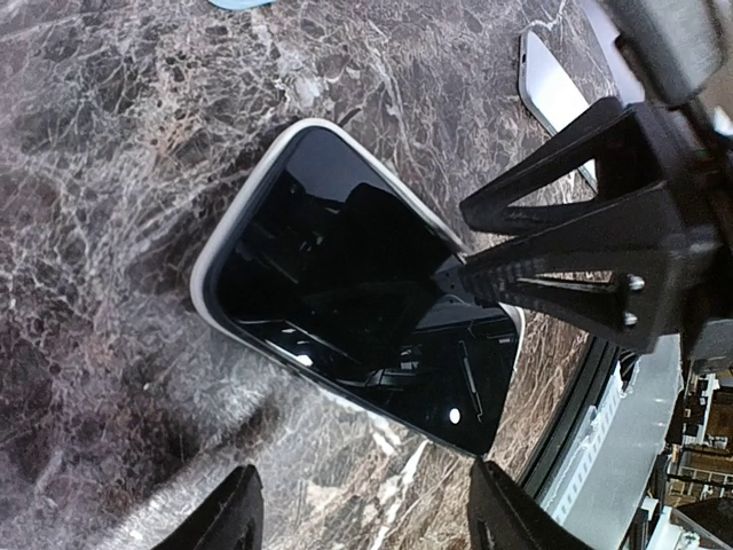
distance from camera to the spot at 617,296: 12.5 cm
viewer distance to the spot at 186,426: 10.6 cm
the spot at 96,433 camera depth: 9.0 cm
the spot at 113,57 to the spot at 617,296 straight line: 19.1 cm
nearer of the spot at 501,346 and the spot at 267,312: the spot at 267,312
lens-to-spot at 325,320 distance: 12.0 cm
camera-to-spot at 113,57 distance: 9.1 cm
